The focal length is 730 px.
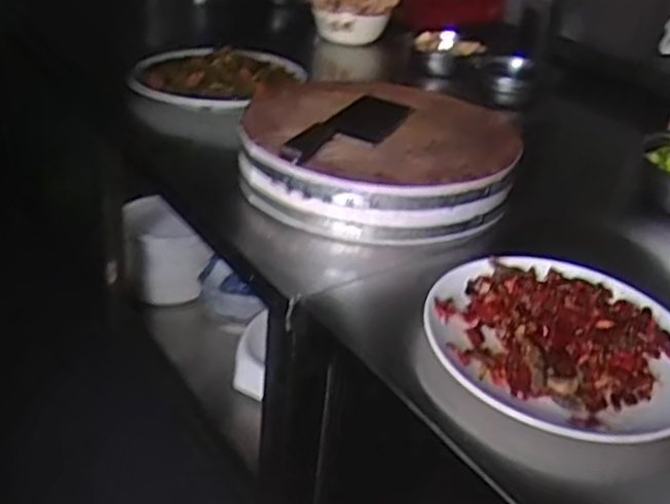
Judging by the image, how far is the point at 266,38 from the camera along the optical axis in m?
2.153

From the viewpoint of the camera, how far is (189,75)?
1.396 meters

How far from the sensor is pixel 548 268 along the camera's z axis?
0.943 m

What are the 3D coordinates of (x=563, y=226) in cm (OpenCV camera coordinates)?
(38.5, -4.2, 124.3)

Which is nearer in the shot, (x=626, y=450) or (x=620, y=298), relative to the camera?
(x=626, y=450)

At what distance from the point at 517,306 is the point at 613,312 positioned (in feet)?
0.396

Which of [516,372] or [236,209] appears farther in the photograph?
[236,209]

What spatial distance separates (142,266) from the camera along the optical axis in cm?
190.0

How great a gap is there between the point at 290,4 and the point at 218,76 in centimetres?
68.0

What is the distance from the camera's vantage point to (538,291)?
91.0 cm

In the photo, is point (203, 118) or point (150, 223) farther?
point (150, 223)

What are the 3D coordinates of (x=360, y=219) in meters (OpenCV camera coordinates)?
(0.034, -0.044, 1.001)

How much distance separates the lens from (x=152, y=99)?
1.354 metres

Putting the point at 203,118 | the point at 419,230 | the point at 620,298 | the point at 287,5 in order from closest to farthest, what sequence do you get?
the point at 620,298
the point at 419,230
the point at 203,118
the point at 287,5

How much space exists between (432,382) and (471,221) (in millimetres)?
335

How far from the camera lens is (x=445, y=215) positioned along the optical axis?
1.019m

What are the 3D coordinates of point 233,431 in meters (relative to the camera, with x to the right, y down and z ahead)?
(-0.213, 0.376, 1.533)

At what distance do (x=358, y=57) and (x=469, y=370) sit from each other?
3.768 feet

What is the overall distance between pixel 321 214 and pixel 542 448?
1.461 ft

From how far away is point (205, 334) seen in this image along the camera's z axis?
2.015 m

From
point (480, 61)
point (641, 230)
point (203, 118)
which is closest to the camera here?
point (641, 230)

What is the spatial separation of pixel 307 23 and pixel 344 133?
1.030 metres

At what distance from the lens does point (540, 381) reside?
2.531 feet
